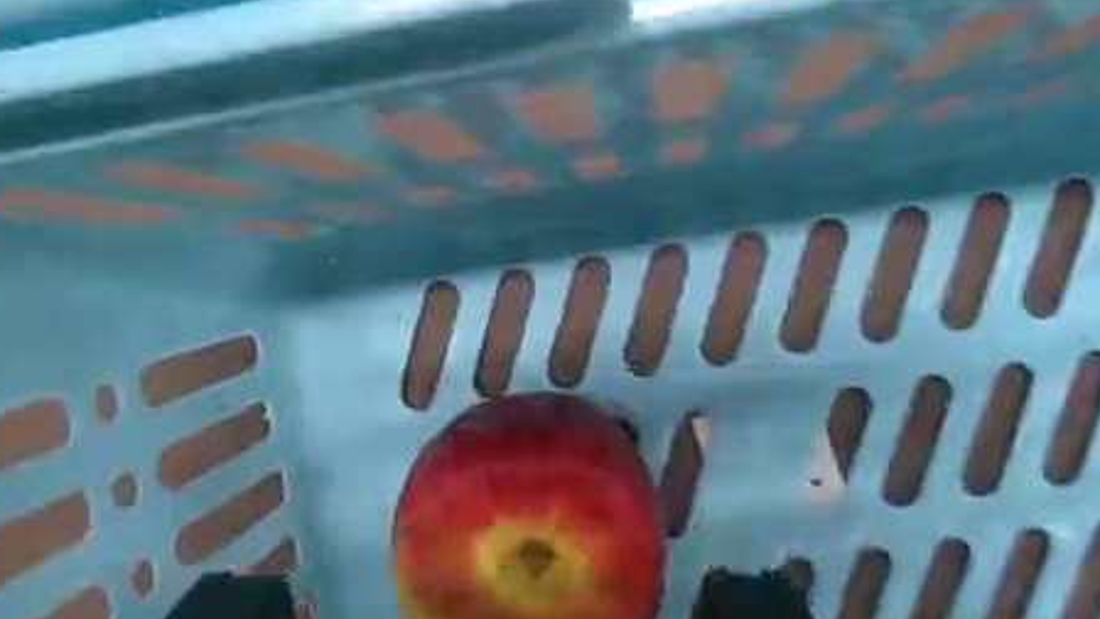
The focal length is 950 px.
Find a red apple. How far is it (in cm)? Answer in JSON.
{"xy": [524, 529], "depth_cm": 21.5}
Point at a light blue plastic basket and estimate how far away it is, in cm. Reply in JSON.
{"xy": [924, 180], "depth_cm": 25.4}
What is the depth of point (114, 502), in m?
0.193
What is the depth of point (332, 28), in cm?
9.1
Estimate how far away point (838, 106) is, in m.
0.177
